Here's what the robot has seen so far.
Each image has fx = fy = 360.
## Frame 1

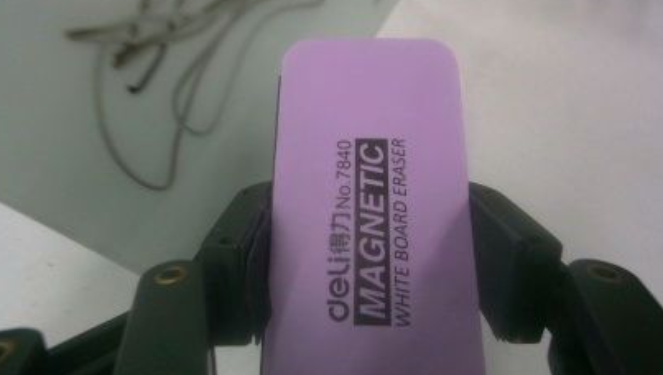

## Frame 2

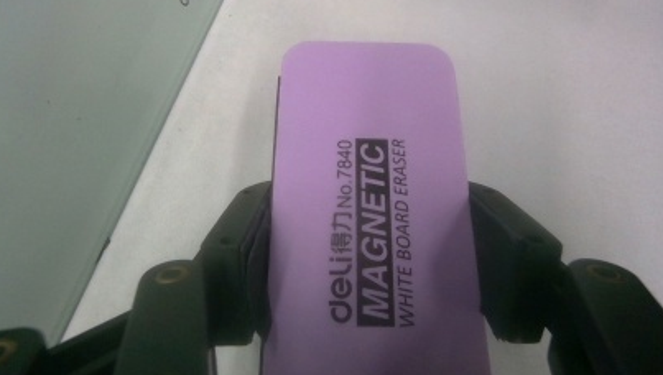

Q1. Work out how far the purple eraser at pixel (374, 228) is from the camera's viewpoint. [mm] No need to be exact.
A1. Approximately 78 mm

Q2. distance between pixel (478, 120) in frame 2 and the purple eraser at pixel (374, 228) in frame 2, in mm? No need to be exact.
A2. Approximately 75 mm

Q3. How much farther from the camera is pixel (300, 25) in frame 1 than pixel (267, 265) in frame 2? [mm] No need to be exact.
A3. 83 mm

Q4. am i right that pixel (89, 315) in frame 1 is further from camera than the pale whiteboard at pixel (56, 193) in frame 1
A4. Yes

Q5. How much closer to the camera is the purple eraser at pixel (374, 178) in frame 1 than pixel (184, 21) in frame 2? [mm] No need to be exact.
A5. 49 mm

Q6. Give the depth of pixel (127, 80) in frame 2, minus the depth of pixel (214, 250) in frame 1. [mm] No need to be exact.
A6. 48 mm

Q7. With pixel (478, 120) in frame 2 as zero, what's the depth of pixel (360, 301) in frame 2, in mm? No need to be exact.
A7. Approximately -56 mm

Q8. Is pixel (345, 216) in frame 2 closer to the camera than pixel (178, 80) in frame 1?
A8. Yes

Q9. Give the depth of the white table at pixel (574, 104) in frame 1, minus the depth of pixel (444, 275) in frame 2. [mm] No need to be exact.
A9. 107 mm

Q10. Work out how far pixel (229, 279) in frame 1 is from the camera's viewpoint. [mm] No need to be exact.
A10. Approximately 67 mm

